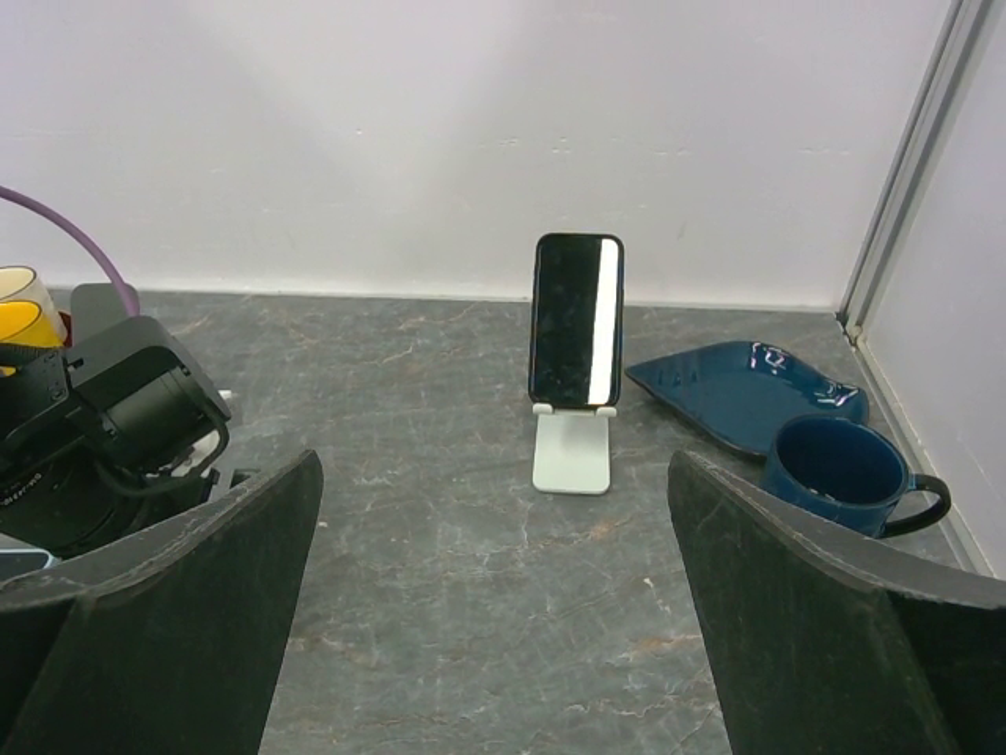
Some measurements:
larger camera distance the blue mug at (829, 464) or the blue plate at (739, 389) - The blue plate.
